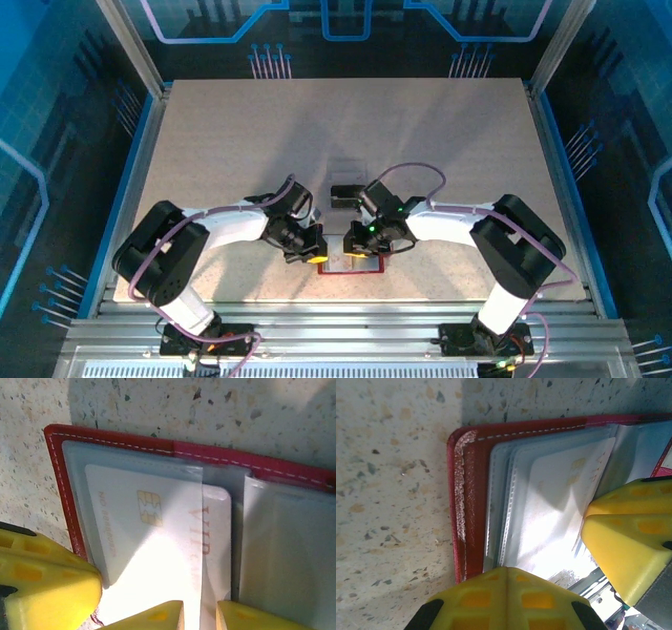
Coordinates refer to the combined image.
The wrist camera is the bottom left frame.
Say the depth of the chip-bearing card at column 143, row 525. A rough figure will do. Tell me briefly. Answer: Roughly 10 centimeters from the viewpoint.
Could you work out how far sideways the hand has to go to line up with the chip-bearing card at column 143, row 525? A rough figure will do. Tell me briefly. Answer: Around 2 centimeters left.
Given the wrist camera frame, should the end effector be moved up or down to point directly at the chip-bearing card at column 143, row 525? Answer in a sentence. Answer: It's up.
